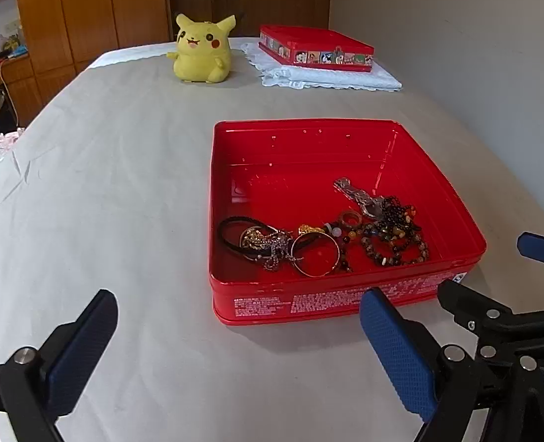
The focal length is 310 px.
1. how far away is pixel (285, 0) from the camera in this shot
Use cm. Digits only.
210.0
2. What is the true 3D distance from the yellow Pikachu plush near (203, 50) to the open red tin box near (343, 303), in cm? Digits only.
53.7
3. Judging from the image, how far is pixel (231, 424) from pixel (258, 248), in cm? Digits only.
16.8
4. in the picture how much farther away the yellow Pikachu plush near (203, 50) is than pixel (361, 176)
Use cm. Digits only.
13.1
5. Who's closer to the camera, pixel (319, 439) or the open red tin box near (343, 303)?
pixel (319, 439)
